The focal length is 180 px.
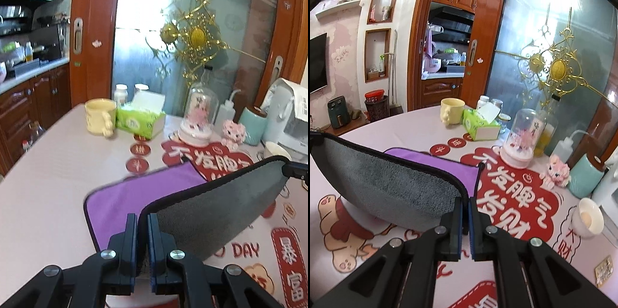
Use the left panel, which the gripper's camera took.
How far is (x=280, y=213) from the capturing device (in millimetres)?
389

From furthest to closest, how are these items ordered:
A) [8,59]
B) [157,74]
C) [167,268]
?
[8,59], [157,74], [167,268]

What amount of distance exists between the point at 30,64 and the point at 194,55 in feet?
4.592

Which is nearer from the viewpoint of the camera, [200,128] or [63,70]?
[200,128]

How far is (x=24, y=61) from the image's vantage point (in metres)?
1.154

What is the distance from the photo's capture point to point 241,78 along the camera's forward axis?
25.49 inches

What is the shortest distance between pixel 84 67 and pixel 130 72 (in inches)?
7.65

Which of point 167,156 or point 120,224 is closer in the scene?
point 120,224

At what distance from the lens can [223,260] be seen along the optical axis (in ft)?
0.903

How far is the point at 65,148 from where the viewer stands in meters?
0.461

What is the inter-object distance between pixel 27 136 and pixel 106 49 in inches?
45.77

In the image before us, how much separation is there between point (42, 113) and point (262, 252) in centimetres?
184.7

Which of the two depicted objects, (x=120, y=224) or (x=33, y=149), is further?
(x=33, y=149)

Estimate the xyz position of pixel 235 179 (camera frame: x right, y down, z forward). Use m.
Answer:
(0.088, 0.025, 0.180)

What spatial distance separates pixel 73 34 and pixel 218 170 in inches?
29.32

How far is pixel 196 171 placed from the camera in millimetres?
459

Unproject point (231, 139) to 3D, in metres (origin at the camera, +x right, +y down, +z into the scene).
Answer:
(0.268, -0.056, 0.596)

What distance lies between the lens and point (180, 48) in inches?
24.33

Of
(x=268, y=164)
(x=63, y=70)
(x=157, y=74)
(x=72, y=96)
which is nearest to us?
(x=268, y=164)

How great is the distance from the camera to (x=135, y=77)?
0.690 meters

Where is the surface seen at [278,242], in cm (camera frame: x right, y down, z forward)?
(29.4, 19.2, 31.3)

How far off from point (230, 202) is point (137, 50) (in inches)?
26.09

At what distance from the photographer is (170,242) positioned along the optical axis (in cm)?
8.6
